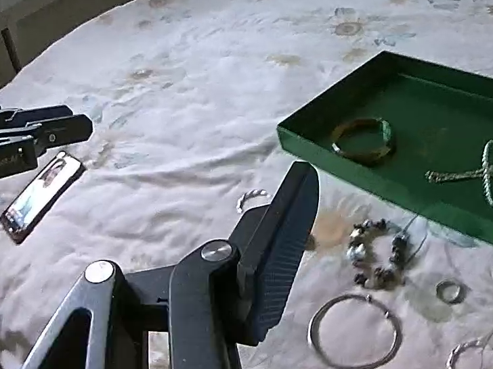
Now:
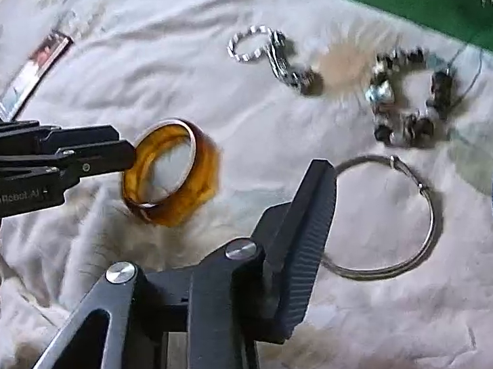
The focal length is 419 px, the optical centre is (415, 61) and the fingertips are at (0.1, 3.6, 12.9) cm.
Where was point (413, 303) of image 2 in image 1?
out of view
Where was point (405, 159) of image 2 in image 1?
[376, 297]
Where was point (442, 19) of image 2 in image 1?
[399, 195]
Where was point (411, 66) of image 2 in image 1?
[378, 232]
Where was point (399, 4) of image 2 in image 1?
[367, 182]
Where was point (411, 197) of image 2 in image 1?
[380, 321]
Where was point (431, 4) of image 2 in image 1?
[391, 184]
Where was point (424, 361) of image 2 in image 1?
out of view
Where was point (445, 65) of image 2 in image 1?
[402, 232]
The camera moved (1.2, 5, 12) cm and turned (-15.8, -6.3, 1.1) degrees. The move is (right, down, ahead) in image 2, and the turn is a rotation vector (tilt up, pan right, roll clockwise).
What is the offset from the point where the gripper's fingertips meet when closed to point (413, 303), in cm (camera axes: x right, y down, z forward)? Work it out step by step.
Match in image 1: out of view, so can't triangulate
Estimated depth: about 16.3 cm
Right of the camera: about -0.1 cm
Down from the camera: about 10.7 cm
From the fingertips = (right, down, depth) - fingertips = (-0.1, 10.7, 16.3) - (0.1, 3.6, 12.9) = (-0.2, 7.1, 3.4) cm
If I closed now, would that point be between the fingertips? no
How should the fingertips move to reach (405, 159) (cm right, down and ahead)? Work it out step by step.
Match in image 1: (376, 297)
Lens distortion: too large to triangulate
Estimated depth: about 22.1 cm
Right of the camera = (x - centre x) * depth / focal length = (405 - 415) * 22.1 / 419 = -0.5 cm
Down from the camera = (y - centre y) * depth / focal length = (159 - 61) * 22.1 / 419 = 5.2 cm
From the fingertips = (right, down, depth) - fingertips = (-0.5, 5.2, 22.1) - (0.1, 3.6, 12.9) = (-0.6, 1.6, 9.2) cm
If I closed now, would that point be between the fingertips? no
